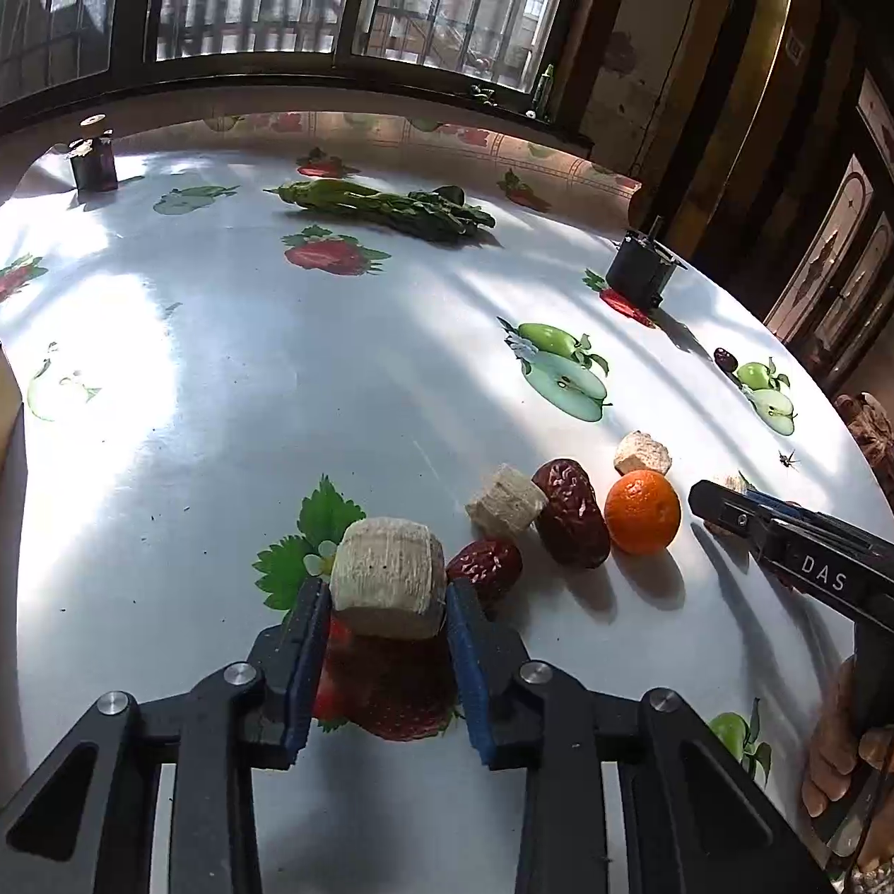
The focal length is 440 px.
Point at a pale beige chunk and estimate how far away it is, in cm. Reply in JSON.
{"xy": [389, 585], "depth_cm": 11.2}
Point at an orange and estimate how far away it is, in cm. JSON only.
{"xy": [642, 511], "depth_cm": 15.1}
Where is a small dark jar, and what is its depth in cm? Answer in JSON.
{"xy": [94, 160], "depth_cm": 32.4}
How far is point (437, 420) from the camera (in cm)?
19.3
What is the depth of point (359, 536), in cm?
12.2
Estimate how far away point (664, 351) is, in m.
0.30
